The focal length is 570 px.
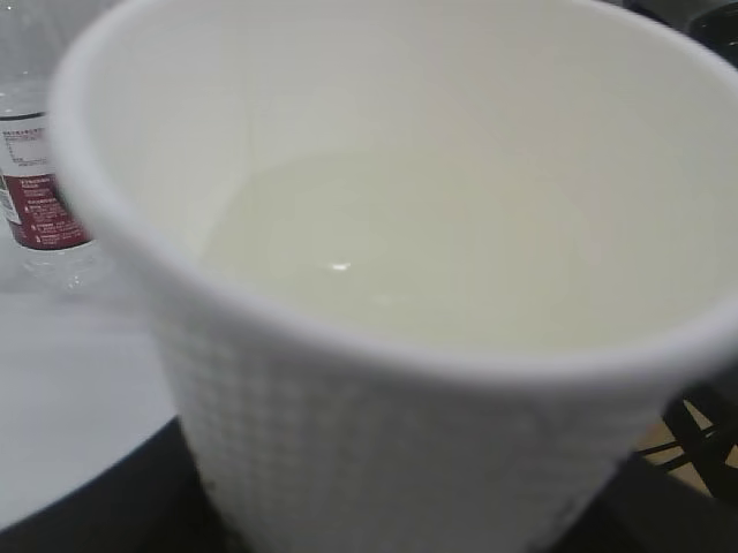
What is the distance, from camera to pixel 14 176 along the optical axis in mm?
387

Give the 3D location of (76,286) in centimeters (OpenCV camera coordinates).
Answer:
(-20.3, 2.0, 39.6)

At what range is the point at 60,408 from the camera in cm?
31.7

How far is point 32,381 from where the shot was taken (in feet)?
1.072

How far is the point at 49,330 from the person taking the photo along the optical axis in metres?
0.361

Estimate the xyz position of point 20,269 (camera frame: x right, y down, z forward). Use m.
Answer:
(-0.243, 0.008, 0.399)

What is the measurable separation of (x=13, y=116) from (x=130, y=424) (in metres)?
0.239

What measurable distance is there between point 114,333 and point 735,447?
0.400 meters

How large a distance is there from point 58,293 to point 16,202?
0.069 meters

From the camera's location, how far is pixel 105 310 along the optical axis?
0.383m

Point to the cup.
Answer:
(381, 438)

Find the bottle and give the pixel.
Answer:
[35, 173]

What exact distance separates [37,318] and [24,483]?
12.0 cm

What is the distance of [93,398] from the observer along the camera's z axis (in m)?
0.327

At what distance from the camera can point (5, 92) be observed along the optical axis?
1.308 feet

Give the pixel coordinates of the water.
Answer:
(438, 255)

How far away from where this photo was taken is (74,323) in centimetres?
37.0
